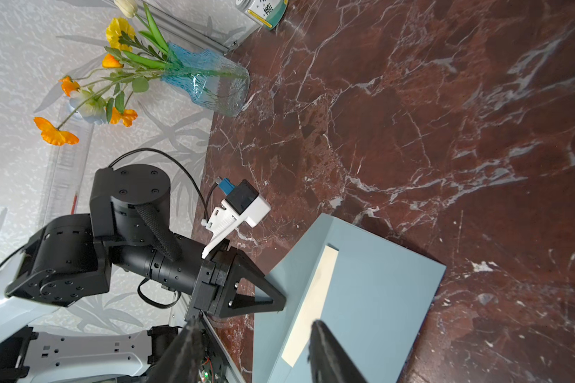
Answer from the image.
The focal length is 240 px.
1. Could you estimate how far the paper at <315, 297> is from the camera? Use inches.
Approximately 10.7 in.
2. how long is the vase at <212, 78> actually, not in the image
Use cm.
Probably 19.4 cm.
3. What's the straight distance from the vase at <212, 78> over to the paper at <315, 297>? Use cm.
They're about 49.1 cm apart.
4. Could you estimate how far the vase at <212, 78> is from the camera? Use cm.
About 55.5 cm from the camera.
